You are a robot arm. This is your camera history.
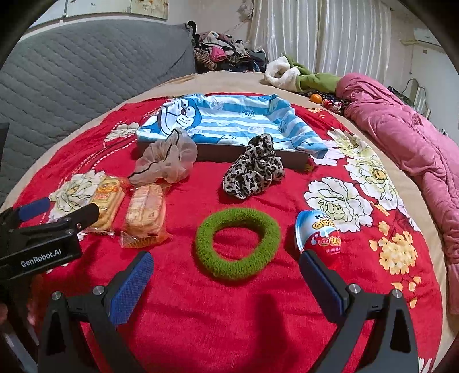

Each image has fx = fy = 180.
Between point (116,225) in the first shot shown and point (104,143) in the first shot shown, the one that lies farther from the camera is point (104,143) in the first shot shown.
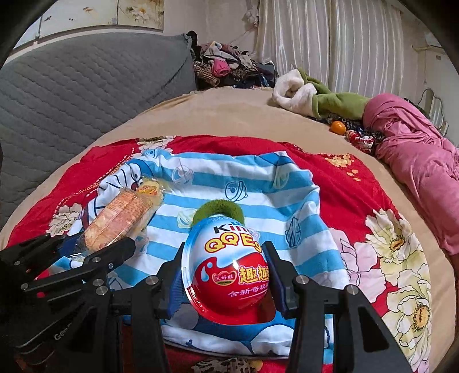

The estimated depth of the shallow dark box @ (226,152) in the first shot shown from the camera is 27.2 cm.
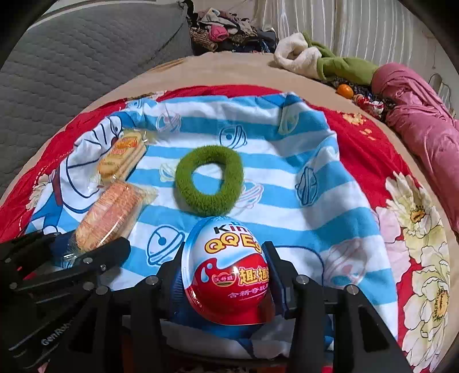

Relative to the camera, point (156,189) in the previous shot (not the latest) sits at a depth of 25.1 cm.
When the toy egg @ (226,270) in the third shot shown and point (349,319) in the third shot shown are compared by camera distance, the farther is the toy egg @ (226,270) in the third shot shown.
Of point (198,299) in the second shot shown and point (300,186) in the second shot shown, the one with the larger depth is point (300,186) in the second shot shown.
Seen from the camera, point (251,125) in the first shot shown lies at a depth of 38.9 cm.
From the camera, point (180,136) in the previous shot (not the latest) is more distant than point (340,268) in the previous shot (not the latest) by 33.7 cm.
